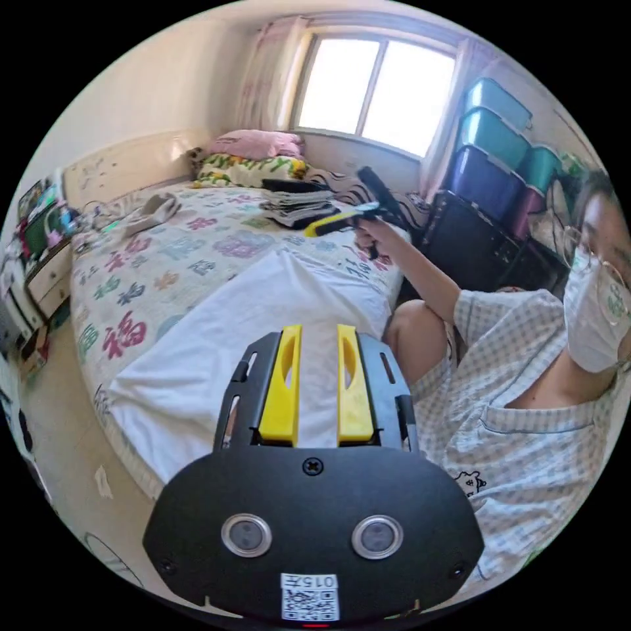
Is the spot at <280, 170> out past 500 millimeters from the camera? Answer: yes
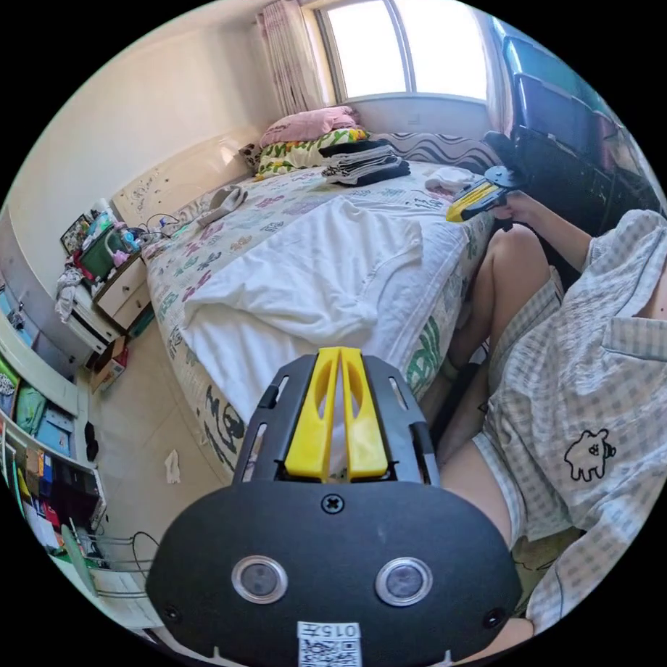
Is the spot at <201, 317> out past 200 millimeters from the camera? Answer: yes
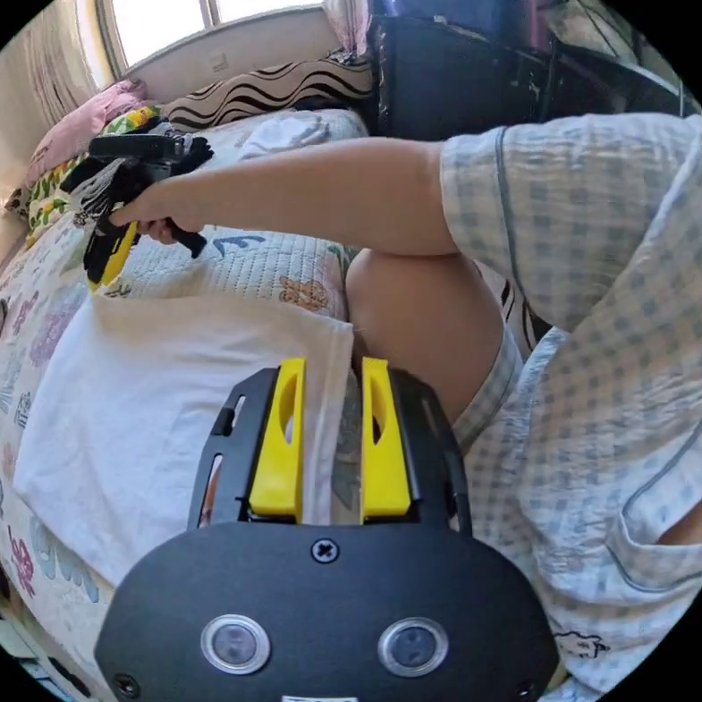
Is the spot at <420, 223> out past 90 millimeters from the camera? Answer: yes
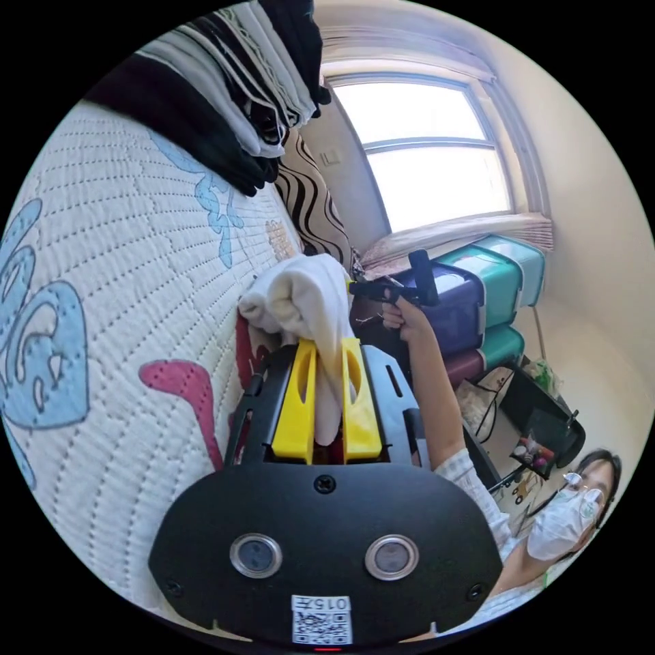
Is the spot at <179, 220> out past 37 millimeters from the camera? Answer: yes
